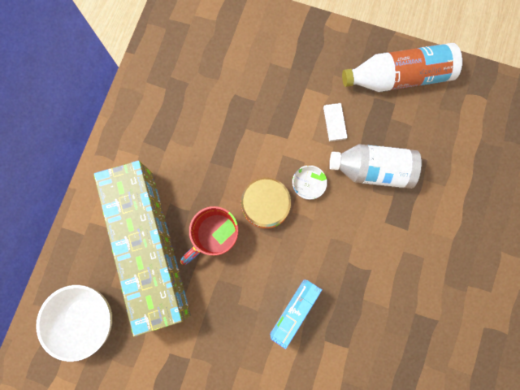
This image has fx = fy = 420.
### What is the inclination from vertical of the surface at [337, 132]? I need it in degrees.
90 degrees

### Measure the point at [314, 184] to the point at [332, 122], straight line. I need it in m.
0.118 meters

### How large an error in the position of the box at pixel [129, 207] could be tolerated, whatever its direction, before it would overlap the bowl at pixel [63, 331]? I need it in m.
0.040 meters

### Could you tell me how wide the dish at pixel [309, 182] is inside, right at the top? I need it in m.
0.057 meters

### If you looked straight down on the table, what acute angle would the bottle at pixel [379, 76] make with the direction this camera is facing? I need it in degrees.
79 degrees

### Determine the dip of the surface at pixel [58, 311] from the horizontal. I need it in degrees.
56 degrees

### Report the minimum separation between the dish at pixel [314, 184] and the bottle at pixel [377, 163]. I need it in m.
0.013 meters

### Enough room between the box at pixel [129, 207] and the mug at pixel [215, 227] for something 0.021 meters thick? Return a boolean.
false

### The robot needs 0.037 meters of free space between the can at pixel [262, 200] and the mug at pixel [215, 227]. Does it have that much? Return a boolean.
false

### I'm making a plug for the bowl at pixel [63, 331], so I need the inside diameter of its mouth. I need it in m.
0.108 meters

